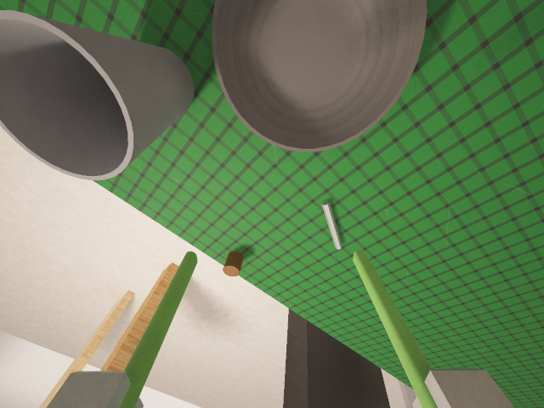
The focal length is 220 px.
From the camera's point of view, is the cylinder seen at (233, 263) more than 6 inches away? Yes
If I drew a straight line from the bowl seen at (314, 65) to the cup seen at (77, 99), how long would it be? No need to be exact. Around 7 inches
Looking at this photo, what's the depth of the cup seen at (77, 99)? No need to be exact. Around 6 inches
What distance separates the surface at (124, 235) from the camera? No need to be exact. Around 59 inches
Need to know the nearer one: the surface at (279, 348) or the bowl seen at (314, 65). The bowl seen at (314, 65)
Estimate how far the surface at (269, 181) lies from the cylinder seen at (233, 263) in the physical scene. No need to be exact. Around 5 inches
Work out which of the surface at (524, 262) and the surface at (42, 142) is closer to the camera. The surface at (42, 142)
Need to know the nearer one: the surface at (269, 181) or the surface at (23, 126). The surface at (23, 126)
